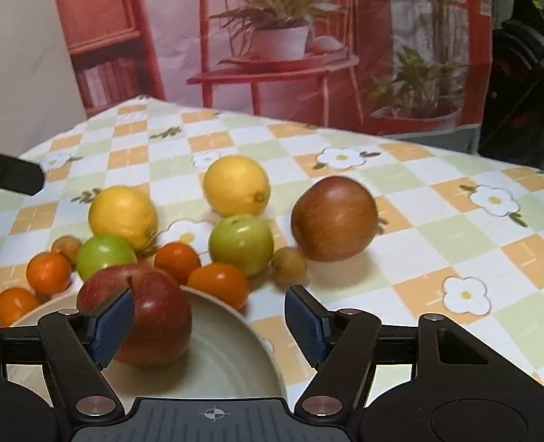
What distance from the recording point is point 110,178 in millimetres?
437

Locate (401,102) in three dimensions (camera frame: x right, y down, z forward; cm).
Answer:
(40.1, -35.0, 108.1)

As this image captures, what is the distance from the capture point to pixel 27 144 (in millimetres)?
1149

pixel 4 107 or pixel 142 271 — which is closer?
pixel 142 271

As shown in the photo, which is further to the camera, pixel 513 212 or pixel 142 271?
pixel 513 212

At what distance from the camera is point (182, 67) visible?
885 mm

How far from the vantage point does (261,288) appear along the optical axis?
0.918 ft

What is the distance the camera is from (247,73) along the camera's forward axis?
36.87 inches

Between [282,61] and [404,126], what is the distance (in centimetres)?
44.7

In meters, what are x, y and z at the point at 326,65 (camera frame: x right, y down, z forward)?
(0.157, -0.412, 0.969)

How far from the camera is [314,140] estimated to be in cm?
48.3

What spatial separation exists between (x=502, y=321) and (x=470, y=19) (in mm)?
1107

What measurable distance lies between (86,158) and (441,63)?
1039 millimetres

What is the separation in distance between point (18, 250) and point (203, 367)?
24.9 centimetres

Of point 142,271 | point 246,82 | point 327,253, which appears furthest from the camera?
point 246,82

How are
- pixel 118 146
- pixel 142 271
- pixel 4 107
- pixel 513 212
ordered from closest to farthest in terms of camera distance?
pixel 142 271
pixel 513 212
pixel 118 146
pixel 4 107

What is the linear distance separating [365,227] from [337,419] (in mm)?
214

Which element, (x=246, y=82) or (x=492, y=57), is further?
(x=492, y=57)

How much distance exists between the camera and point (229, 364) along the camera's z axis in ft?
0.71

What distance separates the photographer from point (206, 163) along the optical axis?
450 mm

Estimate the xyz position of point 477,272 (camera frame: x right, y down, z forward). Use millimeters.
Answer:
(164, 42, 271)

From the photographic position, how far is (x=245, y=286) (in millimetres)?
255

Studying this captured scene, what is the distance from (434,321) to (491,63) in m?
1.31
